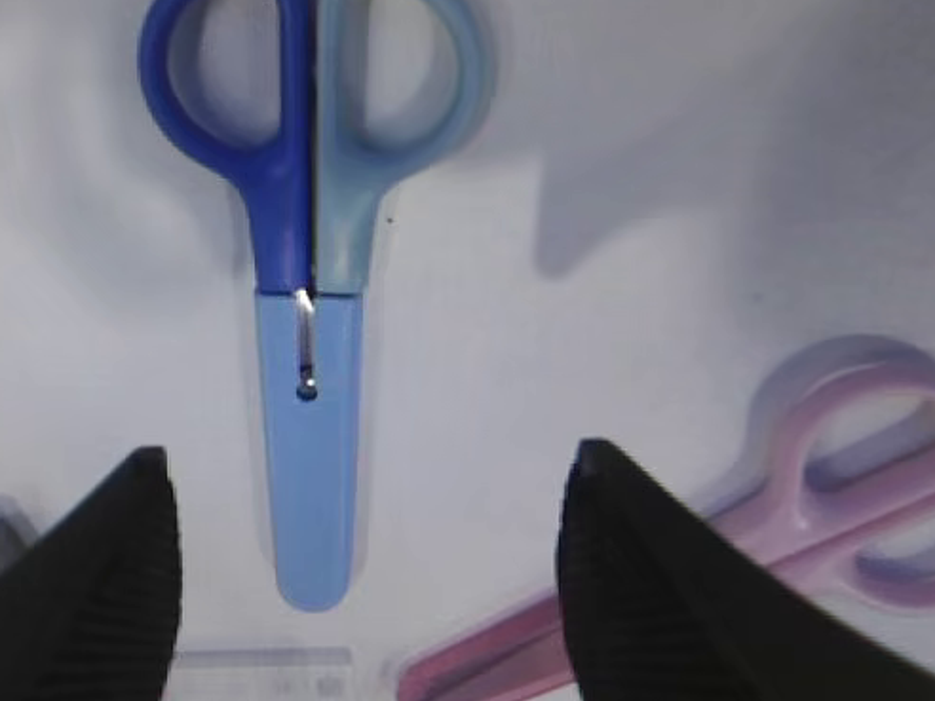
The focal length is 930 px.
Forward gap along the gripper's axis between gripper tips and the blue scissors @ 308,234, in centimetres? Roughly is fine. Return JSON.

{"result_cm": 4}

